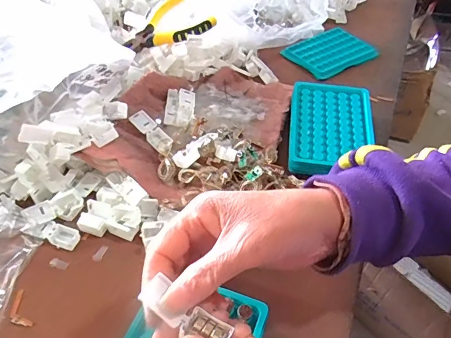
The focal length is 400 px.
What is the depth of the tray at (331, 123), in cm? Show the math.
Opposite edges: (322, 83), (322, 174)
Physical size ≈ 11.1 cm
Size in the image = 174 - 83 = 91 px
Depth = focal length · physical size / size in the image = 400 · 11.1 / 91 = 48.8 cm
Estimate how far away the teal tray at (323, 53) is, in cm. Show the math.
Opposite edges: (280, 51), (378, 54)
Physical size ≈ 15.6 cm
Size in the image = √((378 - 280)² + (54 - 51)²) = 98 px
Depth = focal length · physical size / size in the image = 400 · 15.6 / 98 = 63.7 cm
